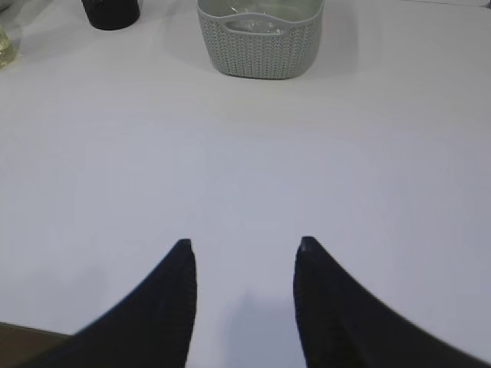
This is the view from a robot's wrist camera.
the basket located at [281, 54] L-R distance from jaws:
5 cm right
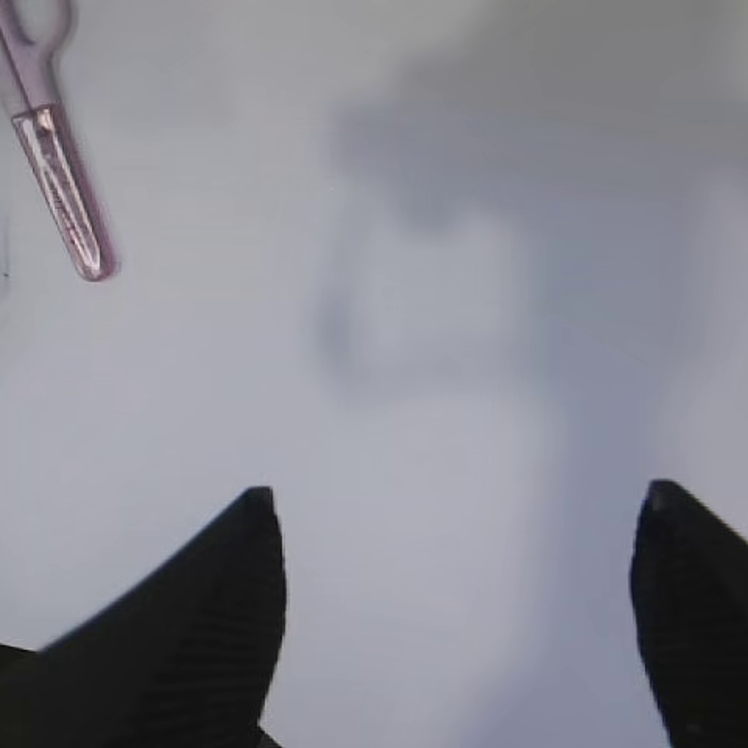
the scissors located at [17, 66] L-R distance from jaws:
17 cm left
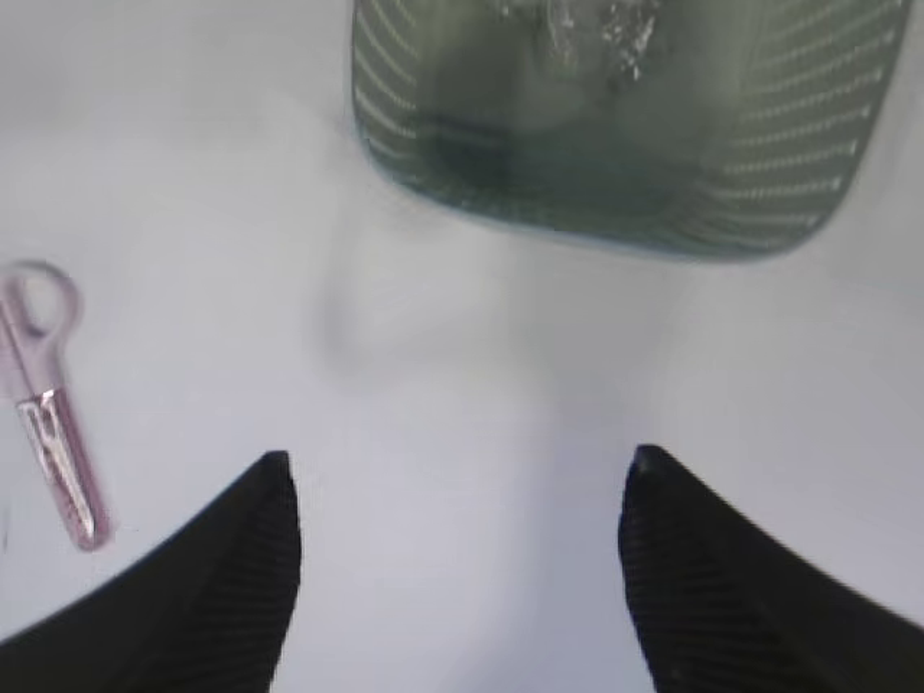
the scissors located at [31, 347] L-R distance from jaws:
17 cm left
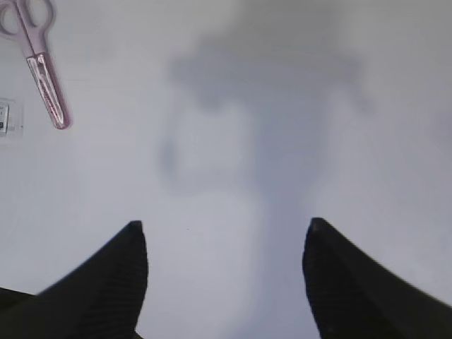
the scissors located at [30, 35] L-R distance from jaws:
17 cm left
